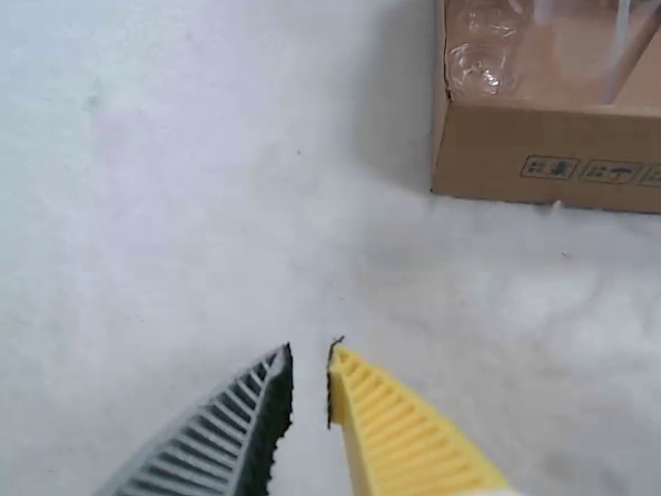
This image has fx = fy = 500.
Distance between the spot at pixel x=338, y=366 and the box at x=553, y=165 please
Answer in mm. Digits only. 127
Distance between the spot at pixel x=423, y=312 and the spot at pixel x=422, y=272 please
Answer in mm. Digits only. 17
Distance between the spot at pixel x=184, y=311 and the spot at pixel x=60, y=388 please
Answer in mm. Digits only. 51
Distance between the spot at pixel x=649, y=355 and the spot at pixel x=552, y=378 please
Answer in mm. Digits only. 36
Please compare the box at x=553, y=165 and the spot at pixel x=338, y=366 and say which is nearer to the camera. spot at pixel x=338, y=366
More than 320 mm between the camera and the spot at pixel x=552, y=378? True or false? False
